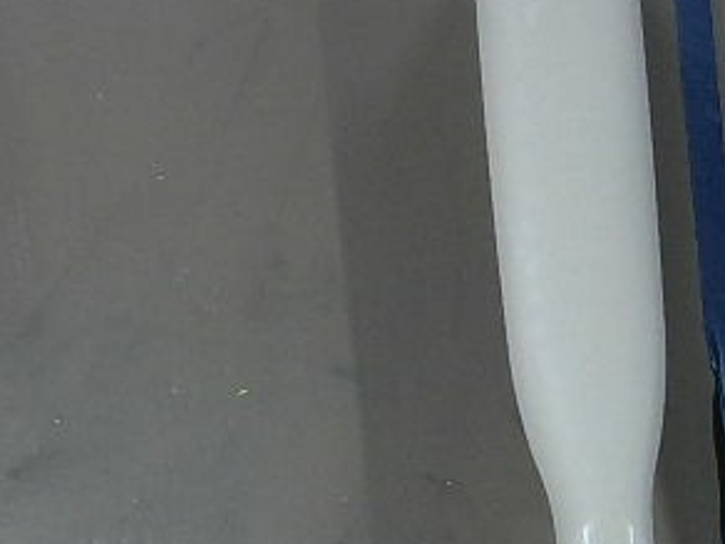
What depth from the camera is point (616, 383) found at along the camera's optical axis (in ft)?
0.868

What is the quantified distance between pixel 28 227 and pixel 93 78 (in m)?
0.045

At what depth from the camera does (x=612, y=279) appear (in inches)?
10.52

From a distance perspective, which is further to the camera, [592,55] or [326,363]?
[326,363]

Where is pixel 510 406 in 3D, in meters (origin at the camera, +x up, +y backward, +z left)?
(-0.038, -0.321, -0.042)

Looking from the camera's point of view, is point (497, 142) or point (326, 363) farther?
point (326, 363)

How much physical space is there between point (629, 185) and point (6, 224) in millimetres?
175

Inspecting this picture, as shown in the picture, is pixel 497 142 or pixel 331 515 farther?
pixel 331 515

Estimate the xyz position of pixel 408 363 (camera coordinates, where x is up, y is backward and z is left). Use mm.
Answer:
(-26, -324, -13)

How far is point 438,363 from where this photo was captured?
32.3 cm

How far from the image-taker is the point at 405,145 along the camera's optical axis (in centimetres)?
32.6

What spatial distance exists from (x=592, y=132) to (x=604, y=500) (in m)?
0.087

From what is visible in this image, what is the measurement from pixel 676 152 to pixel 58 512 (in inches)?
7.96

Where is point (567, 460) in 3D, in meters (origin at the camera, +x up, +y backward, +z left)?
(-0.044, -0.265, -0.048)

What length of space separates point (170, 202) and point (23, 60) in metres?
0.056

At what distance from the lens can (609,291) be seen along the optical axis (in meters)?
0.267

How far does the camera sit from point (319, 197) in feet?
1.076

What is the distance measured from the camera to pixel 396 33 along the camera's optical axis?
0.328 meters

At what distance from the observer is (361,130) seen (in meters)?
0.328

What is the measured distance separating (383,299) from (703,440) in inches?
3.91

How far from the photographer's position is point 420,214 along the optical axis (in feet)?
1.067
